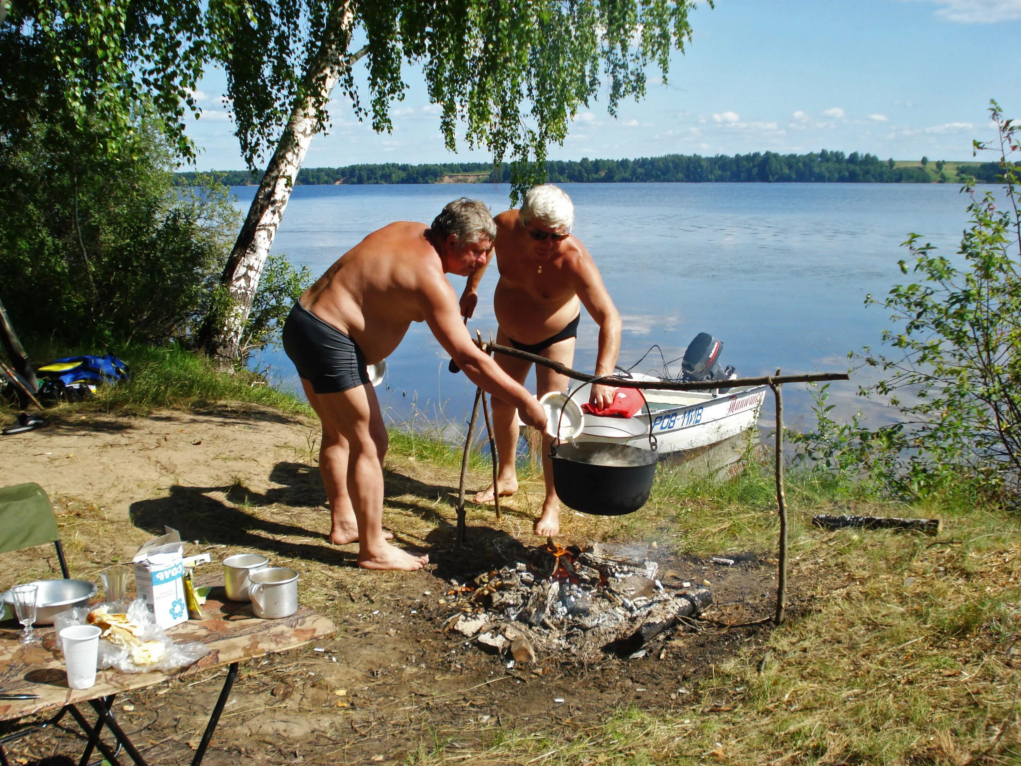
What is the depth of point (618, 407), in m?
3.795
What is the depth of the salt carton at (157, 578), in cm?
226.2
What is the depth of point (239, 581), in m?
2.467
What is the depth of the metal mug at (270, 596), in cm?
232.6
